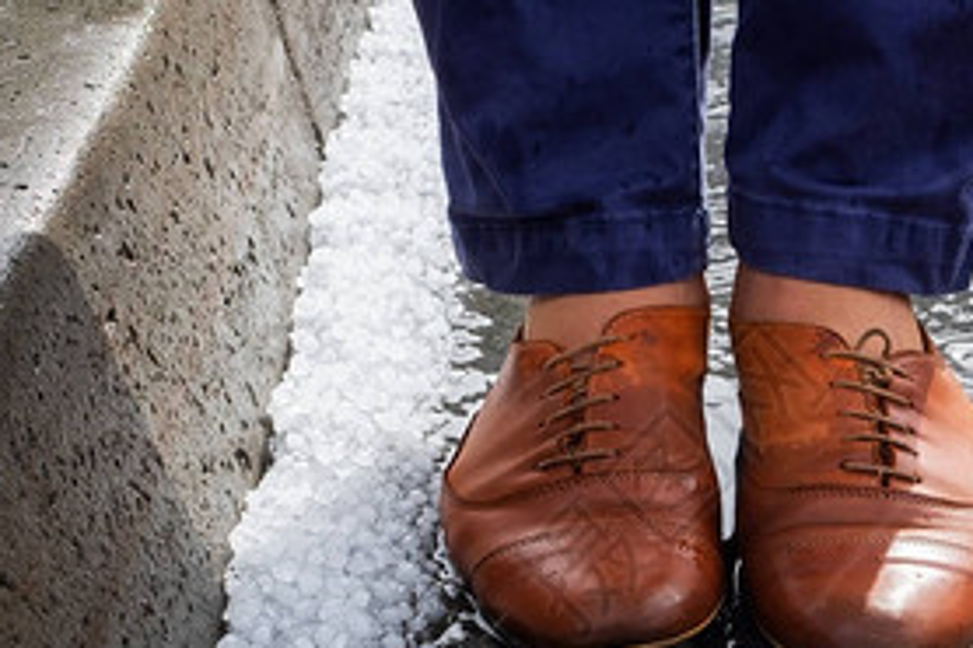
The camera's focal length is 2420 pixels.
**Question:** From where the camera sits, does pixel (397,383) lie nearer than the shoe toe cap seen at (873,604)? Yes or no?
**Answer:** No

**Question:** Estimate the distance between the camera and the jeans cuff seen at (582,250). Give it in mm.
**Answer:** 945 millimetres

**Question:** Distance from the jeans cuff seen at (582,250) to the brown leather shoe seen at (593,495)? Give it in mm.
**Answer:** 97 millimetres

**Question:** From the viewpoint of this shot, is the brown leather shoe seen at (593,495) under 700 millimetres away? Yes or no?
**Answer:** No

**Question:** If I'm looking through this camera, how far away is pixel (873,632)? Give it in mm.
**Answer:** 889 millimetres

